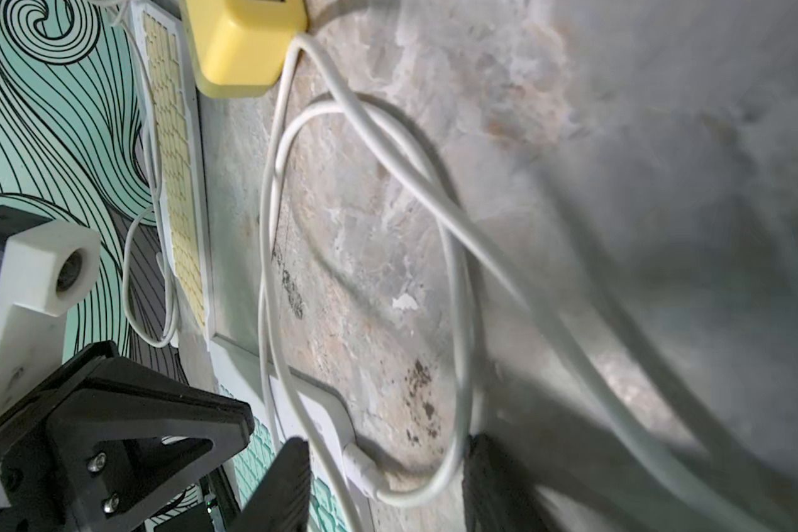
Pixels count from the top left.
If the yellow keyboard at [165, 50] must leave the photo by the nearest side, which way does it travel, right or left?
left
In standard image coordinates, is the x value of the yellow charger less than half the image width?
yes
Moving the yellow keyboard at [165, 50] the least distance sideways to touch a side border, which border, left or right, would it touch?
left
